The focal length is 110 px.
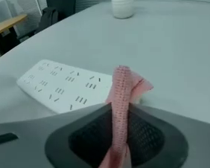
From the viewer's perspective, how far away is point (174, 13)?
1.265 ft

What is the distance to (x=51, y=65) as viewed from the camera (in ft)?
0.76

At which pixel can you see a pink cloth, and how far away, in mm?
(122, 85), 100 mm

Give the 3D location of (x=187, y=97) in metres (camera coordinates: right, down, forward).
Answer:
(0.128, 0.028, 0.154)

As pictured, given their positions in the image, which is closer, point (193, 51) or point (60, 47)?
point (193, 51)

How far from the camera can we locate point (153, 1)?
0.58 metres

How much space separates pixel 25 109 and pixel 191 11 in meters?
0.71

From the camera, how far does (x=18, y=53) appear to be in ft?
1.20

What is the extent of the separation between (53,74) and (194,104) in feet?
0.80

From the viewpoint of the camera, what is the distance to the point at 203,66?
0.18 metres

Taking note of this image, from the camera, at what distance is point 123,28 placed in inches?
13.74

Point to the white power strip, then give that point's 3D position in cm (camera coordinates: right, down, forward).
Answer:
(63,84), at (-6.8, 0.2, 18.8)

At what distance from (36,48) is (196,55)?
488 mm

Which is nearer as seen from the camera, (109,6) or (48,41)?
(48,41)

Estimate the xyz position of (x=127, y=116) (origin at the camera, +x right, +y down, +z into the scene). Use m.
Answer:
(0.020, 0.030, 0.104)

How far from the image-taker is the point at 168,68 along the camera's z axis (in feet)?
0.65

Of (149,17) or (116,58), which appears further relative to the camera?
(149,17)

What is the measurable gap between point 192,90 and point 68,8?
3.364 feet

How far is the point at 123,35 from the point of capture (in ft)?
1.03
